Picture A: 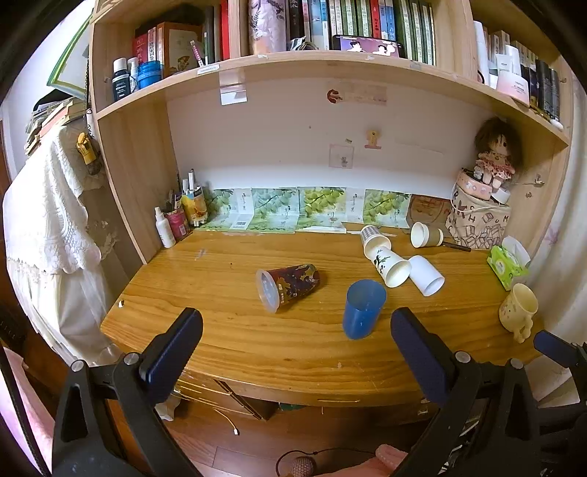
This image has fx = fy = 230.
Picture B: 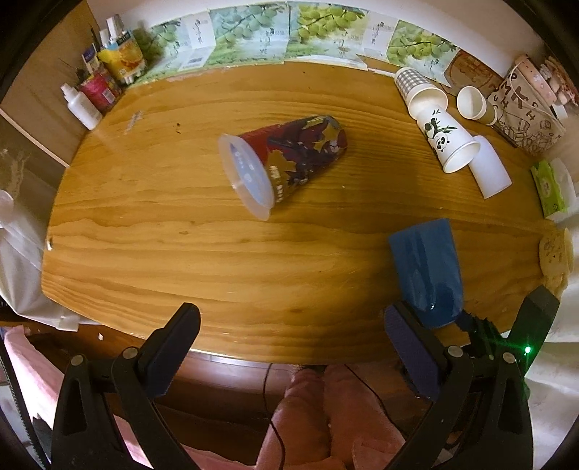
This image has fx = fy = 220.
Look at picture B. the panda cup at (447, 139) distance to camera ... 211mm
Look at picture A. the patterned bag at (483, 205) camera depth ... 474mm
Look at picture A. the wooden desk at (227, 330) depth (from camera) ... 405mm
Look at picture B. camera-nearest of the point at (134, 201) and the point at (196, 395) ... the point at (134, 201)
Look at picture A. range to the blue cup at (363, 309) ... 318mm
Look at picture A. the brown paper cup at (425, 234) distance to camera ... 543mm
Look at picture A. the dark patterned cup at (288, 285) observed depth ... 413mm
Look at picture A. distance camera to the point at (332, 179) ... 661mm
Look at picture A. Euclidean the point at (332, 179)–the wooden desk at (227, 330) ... 510mm
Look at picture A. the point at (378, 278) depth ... 502mm
